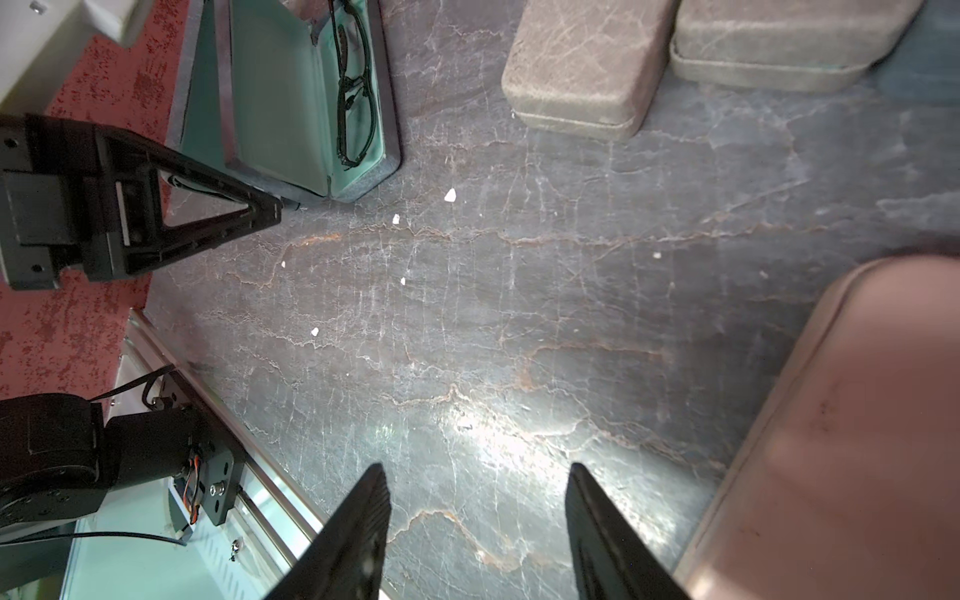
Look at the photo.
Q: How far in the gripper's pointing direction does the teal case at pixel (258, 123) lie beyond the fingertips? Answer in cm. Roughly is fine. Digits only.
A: 19
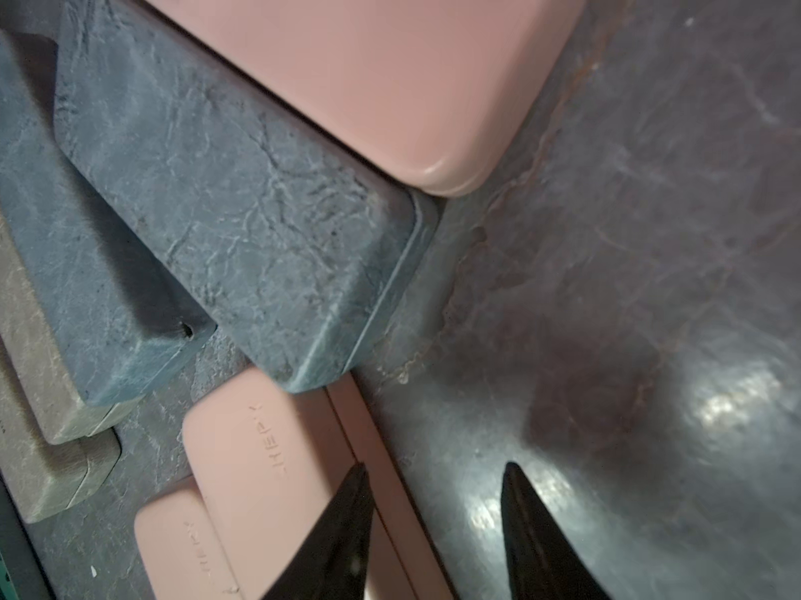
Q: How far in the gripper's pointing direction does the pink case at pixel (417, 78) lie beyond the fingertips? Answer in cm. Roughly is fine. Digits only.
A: 3
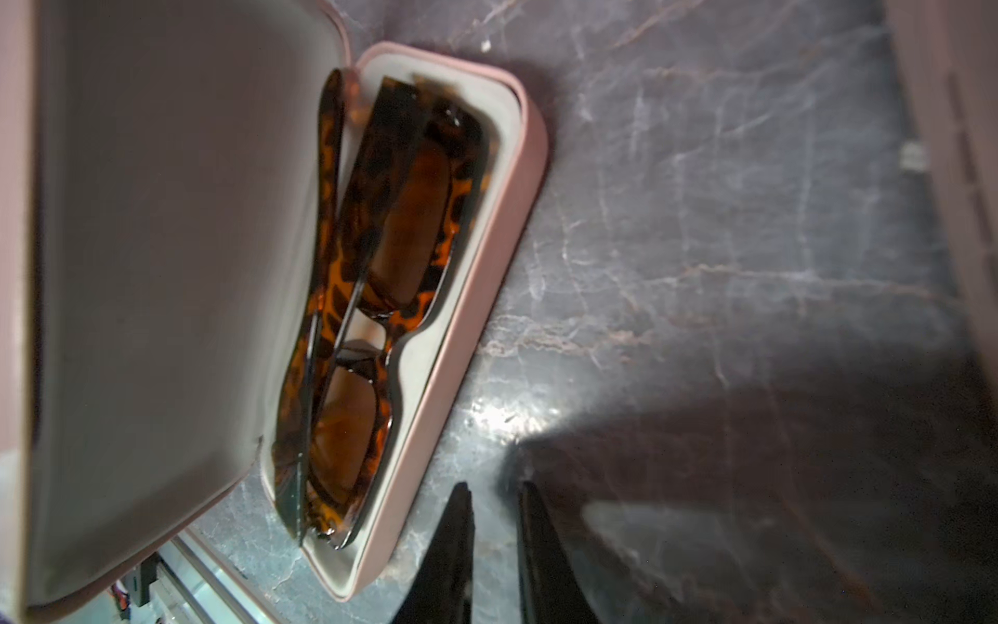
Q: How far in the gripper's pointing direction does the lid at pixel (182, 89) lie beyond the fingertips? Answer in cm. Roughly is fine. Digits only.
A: 3
